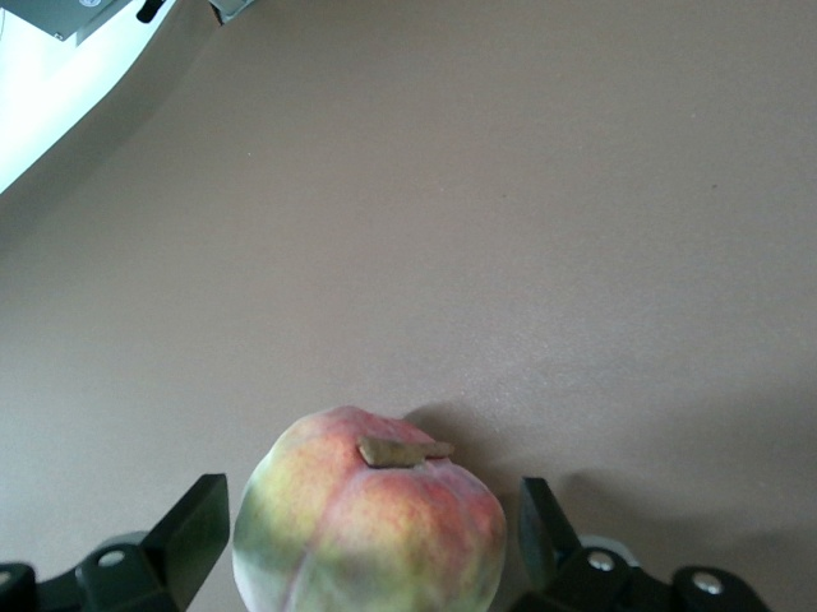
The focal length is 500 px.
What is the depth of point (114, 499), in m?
0.272
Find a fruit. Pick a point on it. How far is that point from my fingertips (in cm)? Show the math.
Where the fingertips would meet: pixel (379, 487), depth ~ 16.4 cm
Fruit: pixel (341, 534), depth ~ 12.2 cm
Ahead = object depth - fingertip depth = 12.2 - 16.4 = -4.2 cm
Right of the fingertips ~ -0.7 cm
Down from the fingertips ~ -0.3 cm
Total distance = sqrt(ahead**2 + right**2 + down**2) = sqrt((-4.2)**2 + (-0.7)**2 + (-0.3)**2) = 4.3 cm
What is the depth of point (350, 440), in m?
0.140
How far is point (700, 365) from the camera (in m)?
0.150
